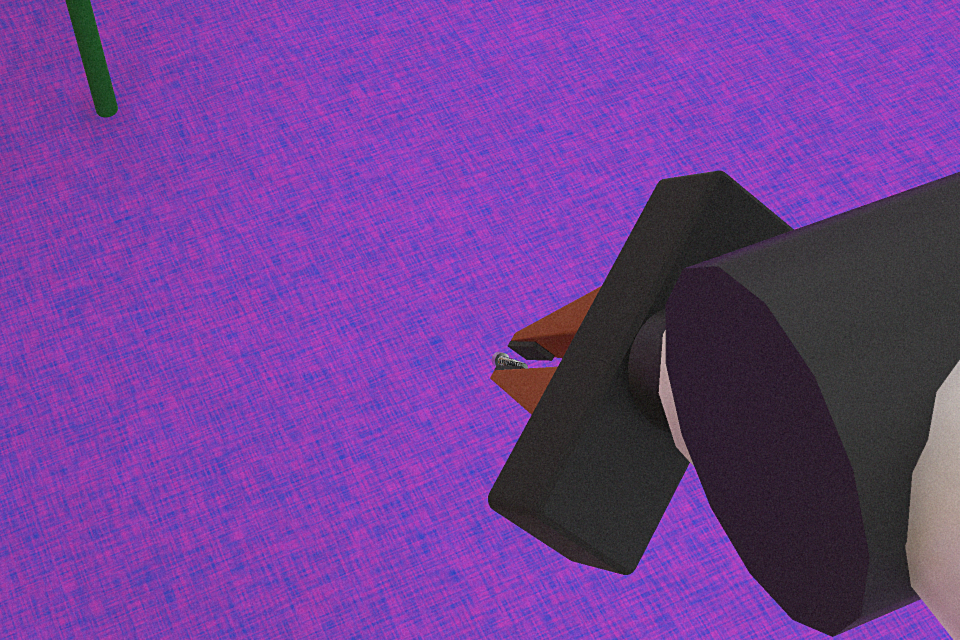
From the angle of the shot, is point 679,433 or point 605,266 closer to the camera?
point 679,433

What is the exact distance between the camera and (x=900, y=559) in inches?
13.48

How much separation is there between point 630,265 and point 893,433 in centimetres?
18.4

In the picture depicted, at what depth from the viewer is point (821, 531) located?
1.169 feet

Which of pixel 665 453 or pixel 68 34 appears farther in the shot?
pixel 68 34

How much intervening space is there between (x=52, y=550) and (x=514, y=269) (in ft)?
2.00

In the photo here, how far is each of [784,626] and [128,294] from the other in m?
0.83

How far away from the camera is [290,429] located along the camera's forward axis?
1.69m

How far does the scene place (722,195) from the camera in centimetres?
49.8

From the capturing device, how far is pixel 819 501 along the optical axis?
0.35 metres

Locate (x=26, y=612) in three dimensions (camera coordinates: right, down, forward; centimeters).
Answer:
(-45.6, 29.4, 155.7)

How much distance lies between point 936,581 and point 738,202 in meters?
0.20

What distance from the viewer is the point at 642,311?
1.593 ft

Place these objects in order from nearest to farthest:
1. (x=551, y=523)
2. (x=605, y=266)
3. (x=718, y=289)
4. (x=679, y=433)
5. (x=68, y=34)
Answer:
(x=718, y=289) < (x=679, y=433) < (x=551, y=523) < (x=605, y=266) < (x=68, y=34)

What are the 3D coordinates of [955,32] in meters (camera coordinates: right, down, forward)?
(0.635, -0.384, 2.065)

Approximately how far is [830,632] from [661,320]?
0.430 ft

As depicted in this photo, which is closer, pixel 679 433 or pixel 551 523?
pixel 679 433

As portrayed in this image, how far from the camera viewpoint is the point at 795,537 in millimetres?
372

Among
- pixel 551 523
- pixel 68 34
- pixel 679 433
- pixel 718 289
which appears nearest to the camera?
pixel 718 289

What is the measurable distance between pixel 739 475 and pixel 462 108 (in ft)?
5.30

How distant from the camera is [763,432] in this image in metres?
0.37

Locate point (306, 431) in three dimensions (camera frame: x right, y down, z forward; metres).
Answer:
(-0.189, 0.122, 1.686)

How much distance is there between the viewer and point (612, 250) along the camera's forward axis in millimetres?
1839
